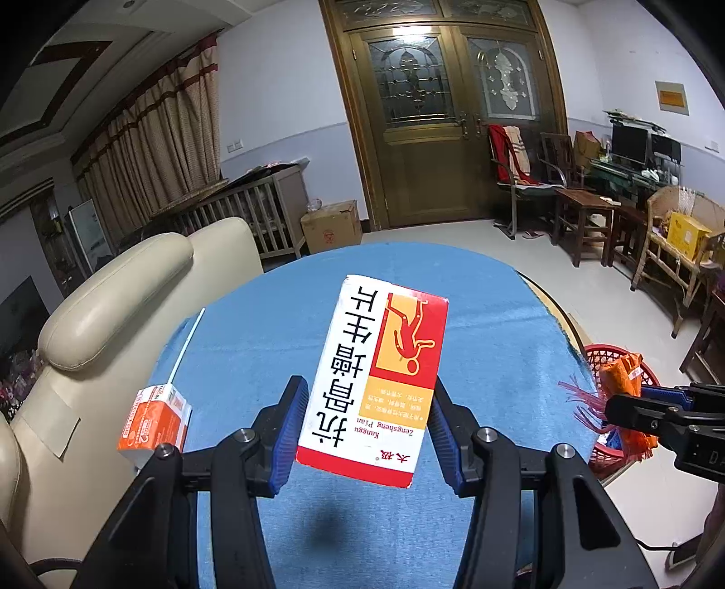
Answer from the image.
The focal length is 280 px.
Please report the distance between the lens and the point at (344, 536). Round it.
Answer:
Approx. 22 centimetres.
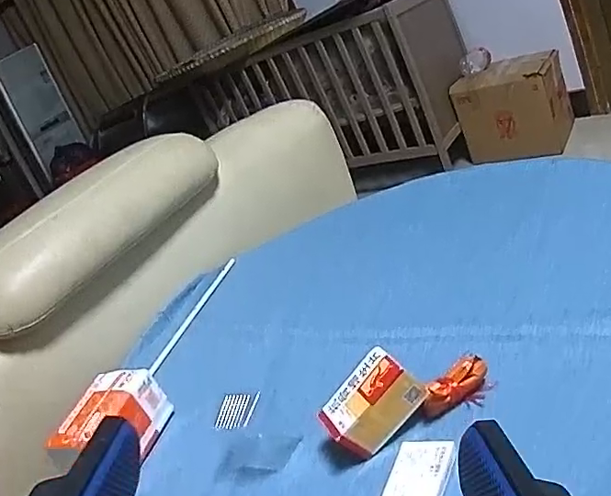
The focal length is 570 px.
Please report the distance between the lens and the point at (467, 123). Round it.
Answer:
Approx. 244 centimetres.
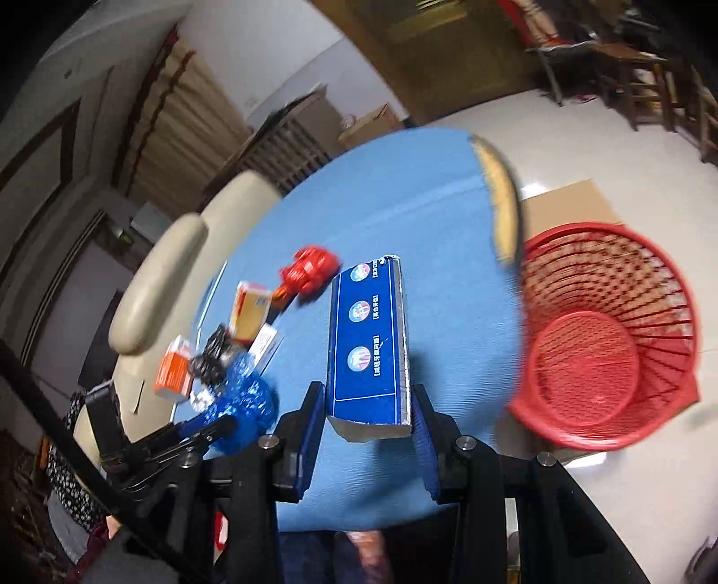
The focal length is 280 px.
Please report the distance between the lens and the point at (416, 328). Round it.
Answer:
Approx. 24 centimetres.
